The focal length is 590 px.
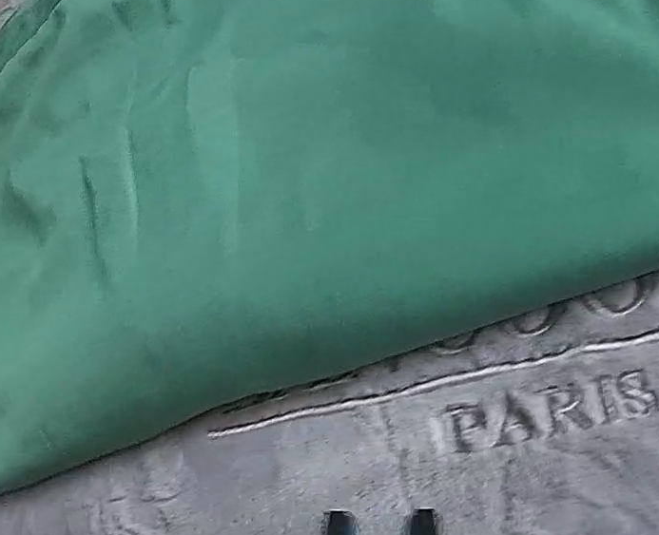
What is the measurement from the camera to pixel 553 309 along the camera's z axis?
0.162 meters

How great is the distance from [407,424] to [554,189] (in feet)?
0.281

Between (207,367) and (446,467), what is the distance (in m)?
0.090

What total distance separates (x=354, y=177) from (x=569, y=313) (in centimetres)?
8.4

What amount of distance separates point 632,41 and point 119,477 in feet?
0.824

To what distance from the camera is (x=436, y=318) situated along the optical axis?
0.171 m

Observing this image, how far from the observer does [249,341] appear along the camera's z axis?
192 mm

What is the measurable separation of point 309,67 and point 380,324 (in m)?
0.108

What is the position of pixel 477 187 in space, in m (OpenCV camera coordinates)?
(0.047, -0.026, 0.183)

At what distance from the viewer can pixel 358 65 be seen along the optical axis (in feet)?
0.695

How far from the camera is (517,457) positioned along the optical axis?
14.9 centimetres

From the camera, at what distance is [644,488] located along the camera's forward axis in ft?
0.420

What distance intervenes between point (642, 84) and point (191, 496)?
0.691 ft

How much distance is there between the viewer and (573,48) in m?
0.181

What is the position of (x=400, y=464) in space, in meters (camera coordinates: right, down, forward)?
(0.021, 0.057, 0.163)

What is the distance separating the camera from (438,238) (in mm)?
181

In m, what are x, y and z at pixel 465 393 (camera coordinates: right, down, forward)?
(0.040, 0.036, 0.164)

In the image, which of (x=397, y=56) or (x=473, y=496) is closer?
(x=473, y=496)

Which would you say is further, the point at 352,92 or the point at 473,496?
the point at 352,92

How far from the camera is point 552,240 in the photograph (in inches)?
6.53
